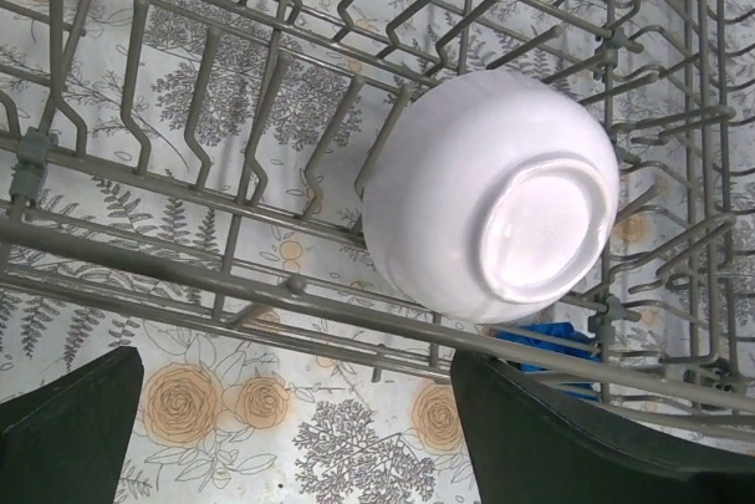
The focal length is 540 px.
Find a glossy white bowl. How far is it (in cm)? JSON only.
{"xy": [493, 184], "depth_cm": 18.8}
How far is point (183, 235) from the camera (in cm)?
27.7
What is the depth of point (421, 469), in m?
0.296
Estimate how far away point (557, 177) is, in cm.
19.2
